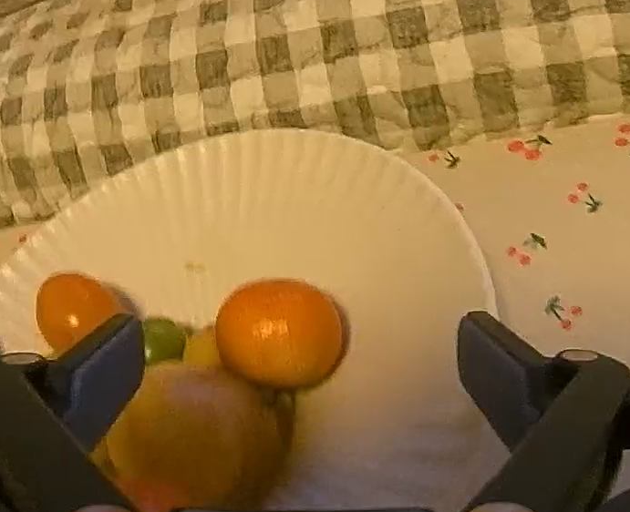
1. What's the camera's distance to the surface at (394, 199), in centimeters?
The camera is 22.0 centimeters from the surface at (394, 199).
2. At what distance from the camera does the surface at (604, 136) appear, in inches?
I'd estimate 9.9 inches.
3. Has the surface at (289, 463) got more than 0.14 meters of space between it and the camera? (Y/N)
Y
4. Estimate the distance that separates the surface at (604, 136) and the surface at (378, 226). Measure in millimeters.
106 millimeters or so.
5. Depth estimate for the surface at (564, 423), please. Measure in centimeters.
7.8 centimeters.
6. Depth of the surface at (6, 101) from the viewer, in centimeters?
Maybe 33.7 centimeters.
